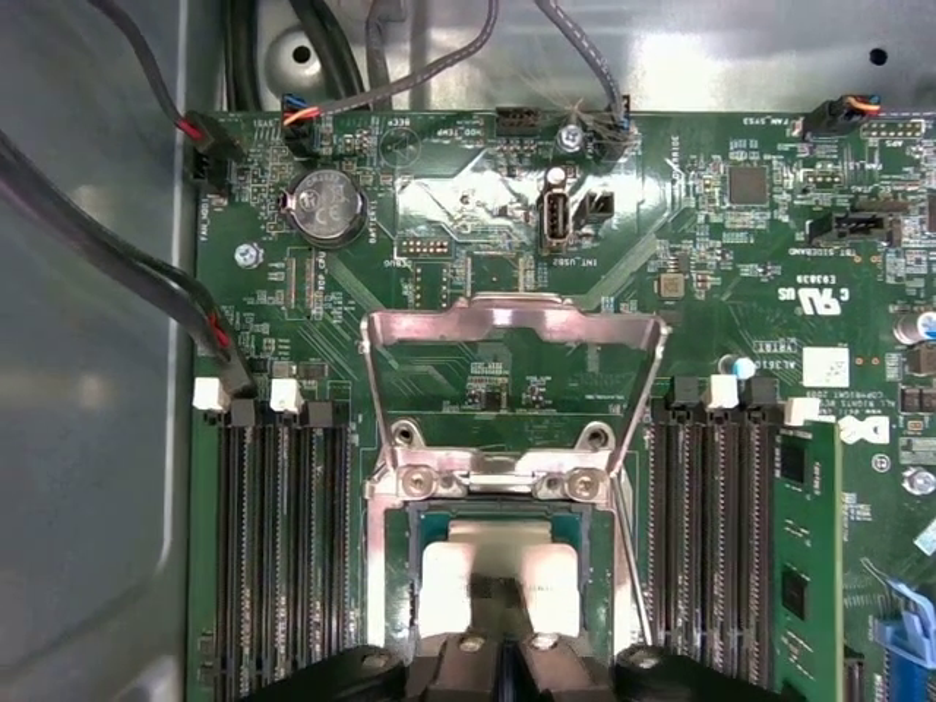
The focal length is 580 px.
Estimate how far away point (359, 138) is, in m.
0.171
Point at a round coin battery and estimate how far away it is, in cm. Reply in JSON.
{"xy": [329, 205], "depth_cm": 16.4}
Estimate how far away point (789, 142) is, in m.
0.168
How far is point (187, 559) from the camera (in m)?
0.167
